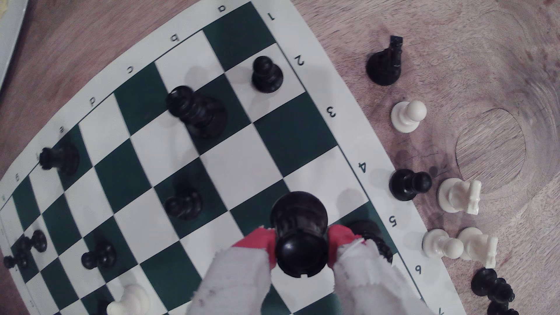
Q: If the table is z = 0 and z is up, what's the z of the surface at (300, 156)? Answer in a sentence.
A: It's 0.0 centimetres up.
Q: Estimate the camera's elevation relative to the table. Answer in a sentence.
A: The camera is at 21.2 centimetres.
